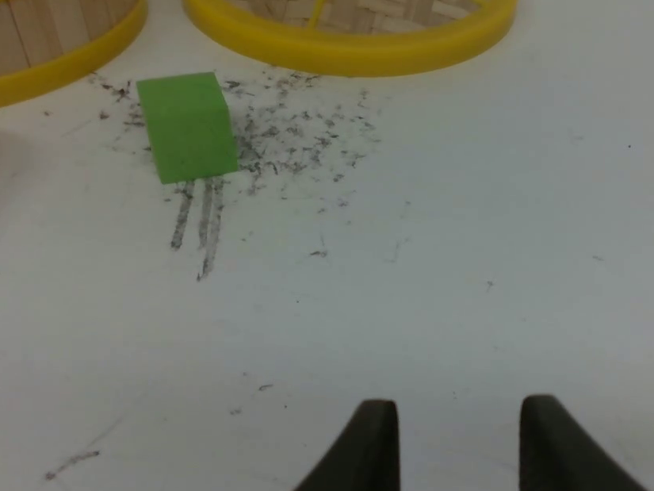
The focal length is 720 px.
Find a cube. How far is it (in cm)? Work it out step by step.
Location: (187, 124)
Endpoints: (177, 75), (201, 177)
Apparent size = √((201 − 177)² + (177 − 75)²) = 105 px
Actual size ≈ 4.7 cm
Depth = focal length × actual size ÷ apparent size = 720 × 4.7 ÷ 105 = 32.2 cm
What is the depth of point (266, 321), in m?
0.28
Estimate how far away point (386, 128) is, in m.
0.38
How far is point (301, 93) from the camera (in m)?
0.40
